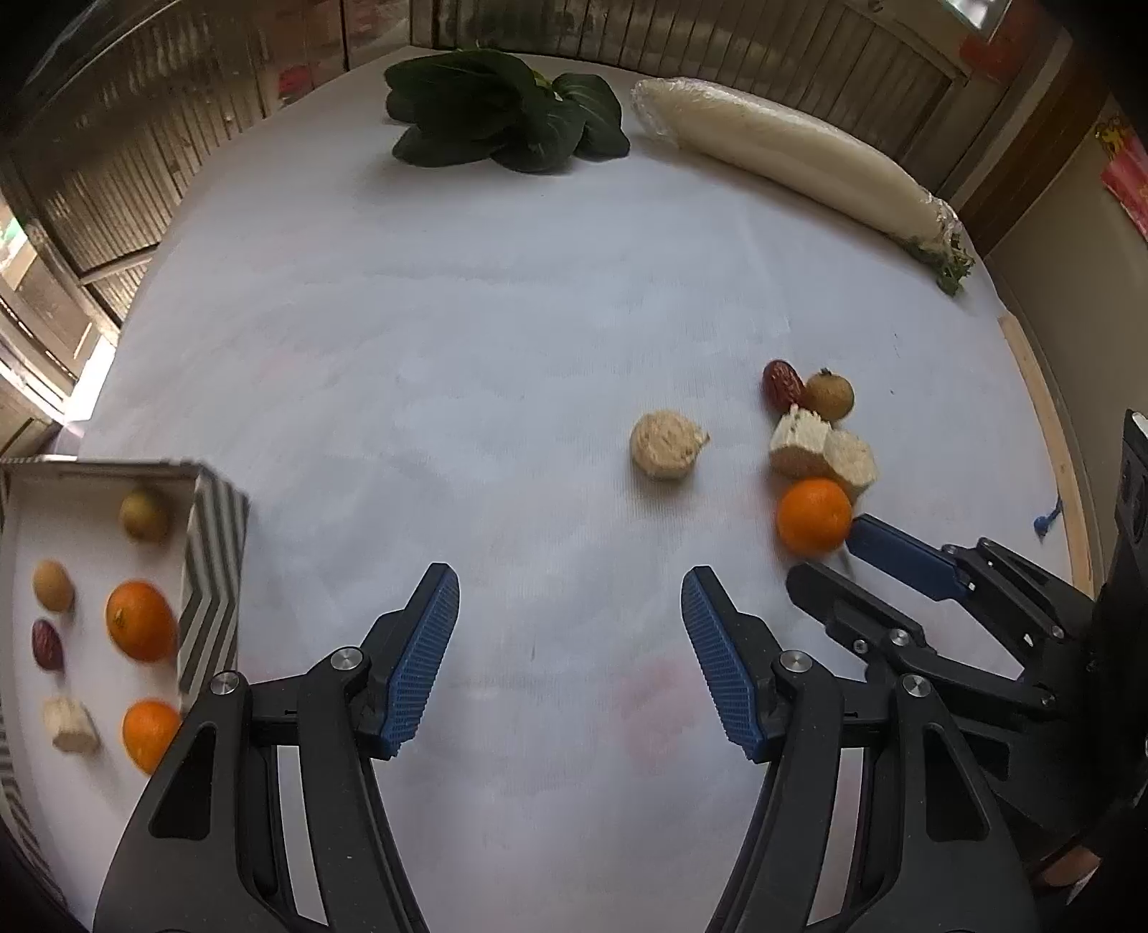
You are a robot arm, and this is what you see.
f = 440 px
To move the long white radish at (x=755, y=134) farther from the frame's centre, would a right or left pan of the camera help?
left

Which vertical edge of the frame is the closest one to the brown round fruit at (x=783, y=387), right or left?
right

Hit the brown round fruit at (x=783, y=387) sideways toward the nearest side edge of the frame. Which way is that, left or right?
right

